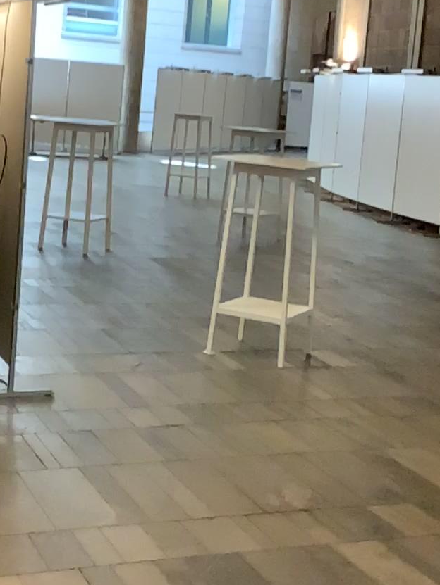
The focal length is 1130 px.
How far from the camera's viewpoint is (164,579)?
367 centimetres

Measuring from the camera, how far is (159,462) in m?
4.73

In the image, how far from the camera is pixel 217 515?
4.24 meters

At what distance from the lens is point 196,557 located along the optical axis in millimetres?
3853
